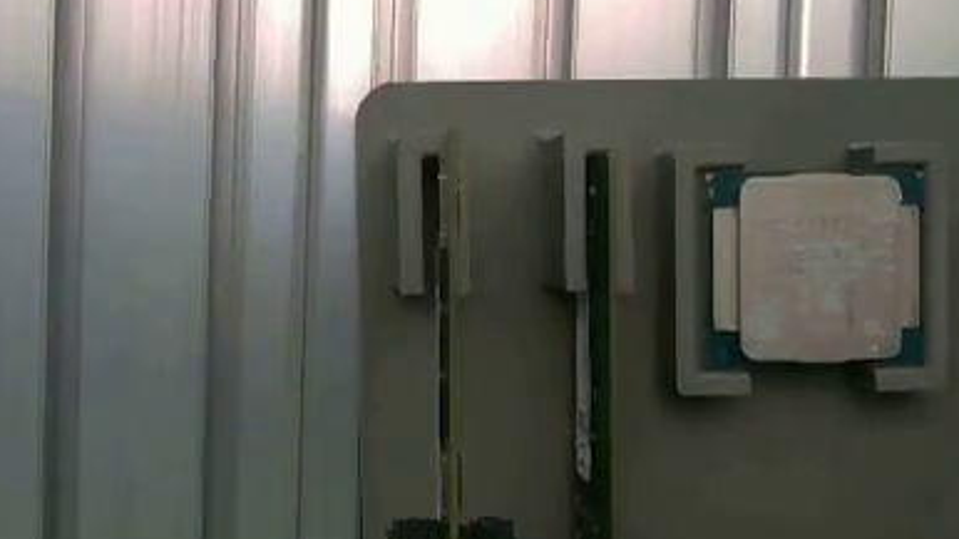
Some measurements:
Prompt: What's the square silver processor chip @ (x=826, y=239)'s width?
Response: 43 mm

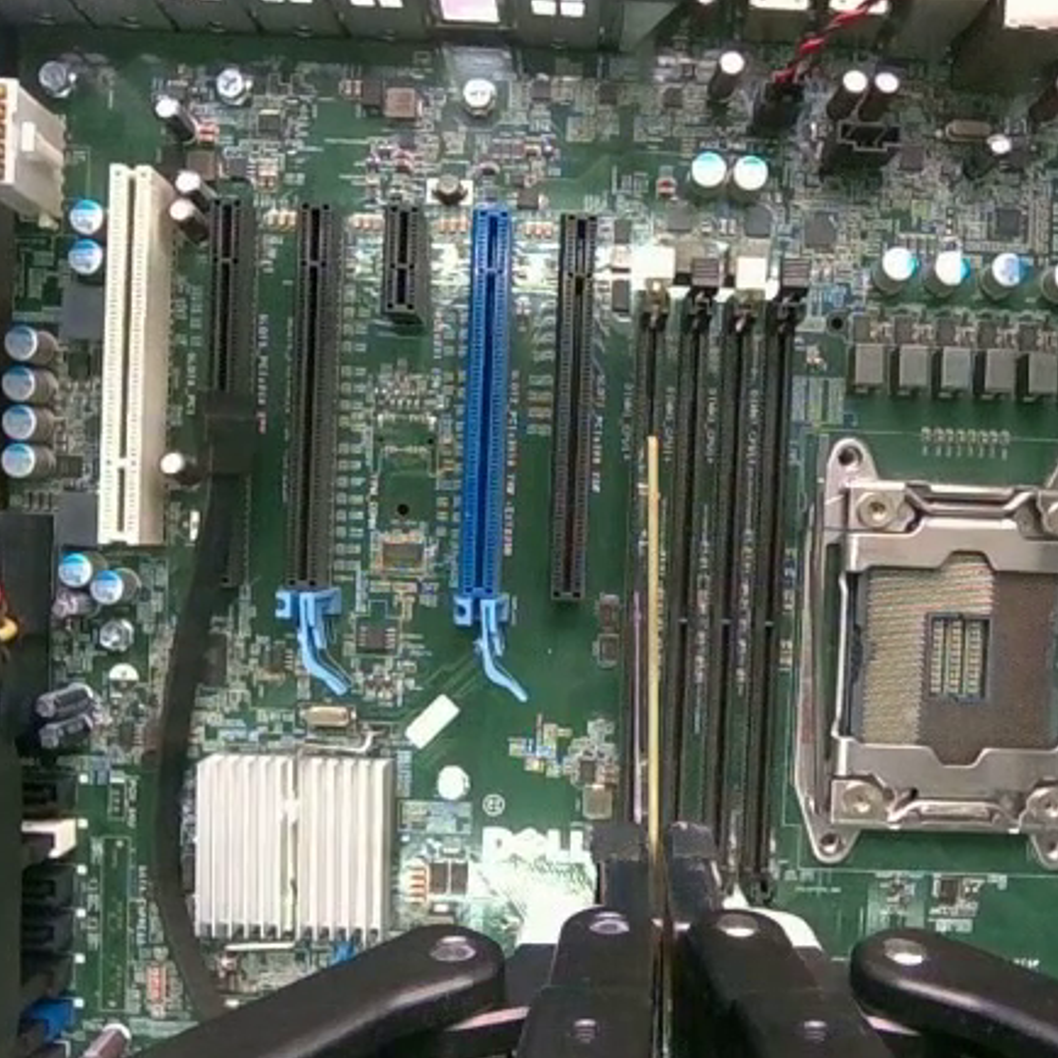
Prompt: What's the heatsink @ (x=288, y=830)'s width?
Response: 46 mm

